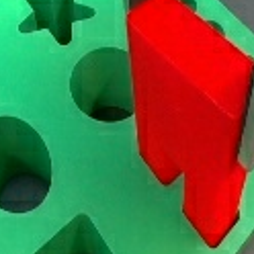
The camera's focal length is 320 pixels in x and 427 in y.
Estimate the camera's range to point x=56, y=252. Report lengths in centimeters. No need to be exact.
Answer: 18 centimeters
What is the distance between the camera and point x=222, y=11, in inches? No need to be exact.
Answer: 11 inches
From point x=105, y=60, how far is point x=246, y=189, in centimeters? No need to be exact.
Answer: 13 centimeters
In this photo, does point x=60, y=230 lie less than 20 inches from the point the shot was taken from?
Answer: yes
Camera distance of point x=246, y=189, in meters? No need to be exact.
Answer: 0.19 meters
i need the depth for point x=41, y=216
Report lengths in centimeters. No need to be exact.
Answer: 18 centimeters
